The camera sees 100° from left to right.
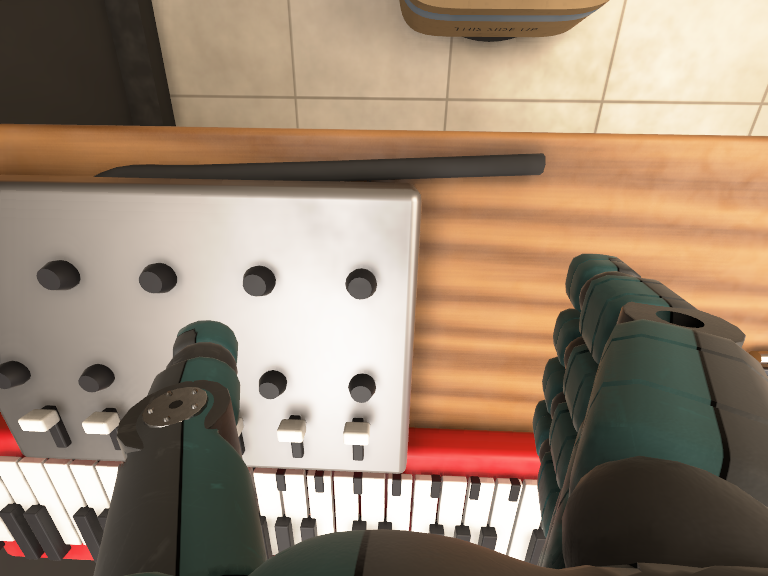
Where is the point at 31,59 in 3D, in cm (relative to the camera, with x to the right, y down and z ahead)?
(-74.6, -48.3, 68.7)

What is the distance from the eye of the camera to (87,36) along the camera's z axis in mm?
808

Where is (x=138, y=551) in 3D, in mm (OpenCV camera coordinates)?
(-51, 54, 67)

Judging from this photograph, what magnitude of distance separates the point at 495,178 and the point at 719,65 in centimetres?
111.5

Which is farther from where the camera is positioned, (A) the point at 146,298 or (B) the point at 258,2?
(B) the point at 258,2

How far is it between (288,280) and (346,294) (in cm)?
5.3

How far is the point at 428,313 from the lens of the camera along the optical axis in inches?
15.61

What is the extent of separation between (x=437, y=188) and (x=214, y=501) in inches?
12.69

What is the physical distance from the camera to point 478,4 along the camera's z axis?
2.349 ft

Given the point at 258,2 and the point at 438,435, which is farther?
the point at 258,2

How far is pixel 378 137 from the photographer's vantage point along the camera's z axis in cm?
32.7

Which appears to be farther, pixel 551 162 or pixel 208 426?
pixel 551 162

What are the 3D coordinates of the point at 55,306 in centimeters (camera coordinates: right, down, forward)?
(-31.2, 1.8, 30.8)

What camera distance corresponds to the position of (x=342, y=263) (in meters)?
0.28

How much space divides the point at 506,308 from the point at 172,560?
1.239ft

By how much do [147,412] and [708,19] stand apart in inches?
56.26

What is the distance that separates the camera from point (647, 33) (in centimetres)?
88.3

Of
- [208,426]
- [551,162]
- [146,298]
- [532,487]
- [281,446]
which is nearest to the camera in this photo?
[208,426]

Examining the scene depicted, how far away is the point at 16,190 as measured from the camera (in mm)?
270

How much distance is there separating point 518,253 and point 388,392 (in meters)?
0.21

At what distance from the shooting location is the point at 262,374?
1.078ft

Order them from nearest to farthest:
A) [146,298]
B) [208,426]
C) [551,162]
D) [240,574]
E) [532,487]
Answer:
[240,574]
[208,426]
[146,298]
[551,162]
[532,487]

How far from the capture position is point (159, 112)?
37.10 inches
